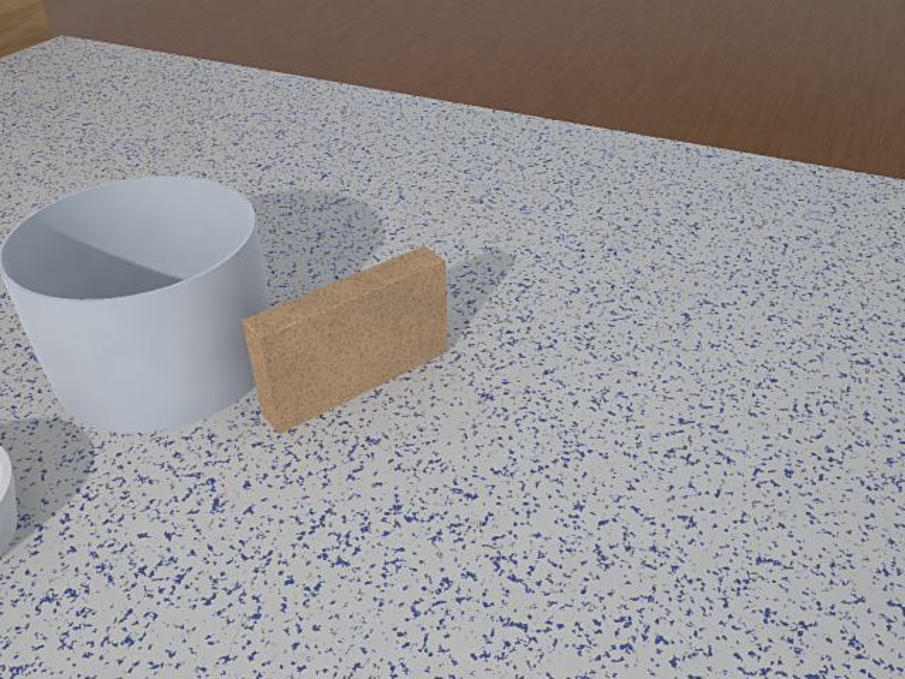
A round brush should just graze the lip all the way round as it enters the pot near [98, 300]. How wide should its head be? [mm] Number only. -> 123
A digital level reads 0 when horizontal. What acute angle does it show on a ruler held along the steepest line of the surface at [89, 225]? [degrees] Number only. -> 90
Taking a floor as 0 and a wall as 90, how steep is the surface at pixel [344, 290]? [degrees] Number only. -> 0
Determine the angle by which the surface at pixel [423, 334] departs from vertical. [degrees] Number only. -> 0
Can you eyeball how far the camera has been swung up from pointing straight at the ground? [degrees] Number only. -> 52
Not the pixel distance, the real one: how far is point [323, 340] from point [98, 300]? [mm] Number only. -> 104
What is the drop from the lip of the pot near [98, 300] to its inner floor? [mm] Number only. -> 79
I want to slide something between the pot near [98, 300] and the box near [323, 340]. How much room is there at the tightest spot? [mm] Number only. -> 18
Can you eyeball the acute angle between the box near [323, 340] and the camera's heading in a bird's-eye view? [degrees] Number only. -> 53
